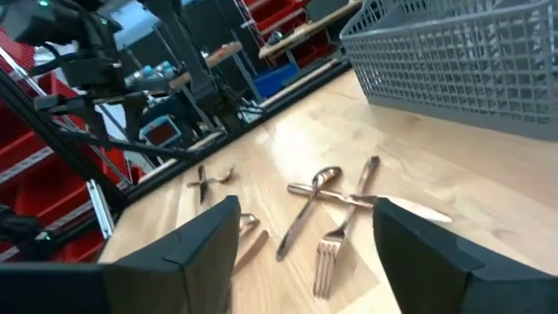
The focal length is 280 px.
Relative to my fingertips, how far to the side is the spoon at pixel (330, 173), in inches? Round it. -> 2 inches to the right
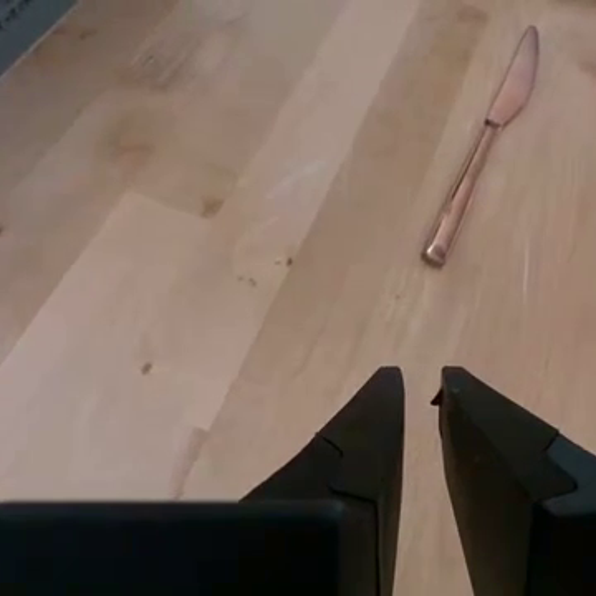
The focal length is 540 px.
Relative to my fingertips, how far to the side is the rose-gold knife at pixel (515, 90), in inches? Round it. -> 3 inches to the right
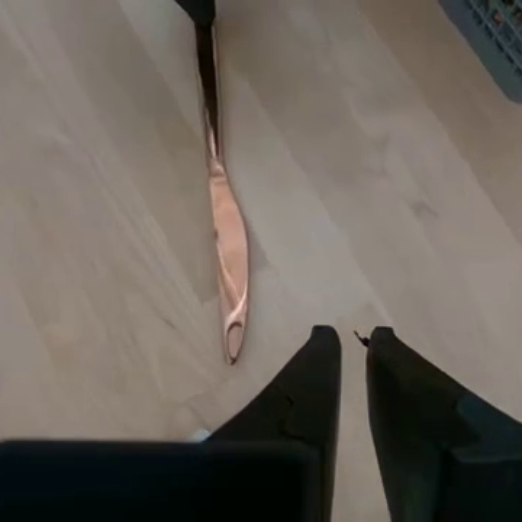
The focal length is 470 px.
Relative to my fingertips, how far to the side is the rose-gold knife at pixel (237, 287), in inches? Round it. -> 2 inches to the left
